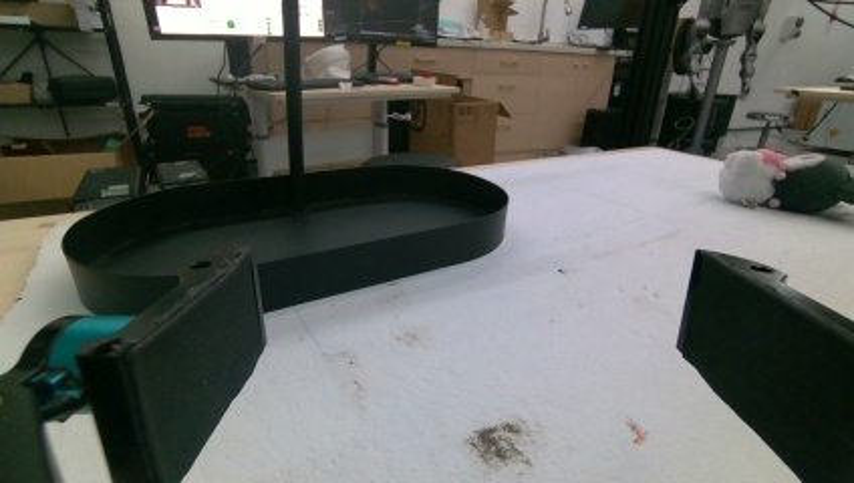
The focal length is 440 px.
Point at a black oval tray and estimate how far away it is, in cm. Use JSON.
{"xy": [291, 236], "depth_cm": 33.1}
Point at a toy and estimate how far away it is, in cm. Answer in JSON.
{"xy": [790, 182], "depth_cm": 42.4}
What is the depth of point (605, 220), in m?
0.395
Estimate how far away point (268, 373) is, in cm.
19.2
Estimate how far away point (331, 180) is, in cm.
39.1
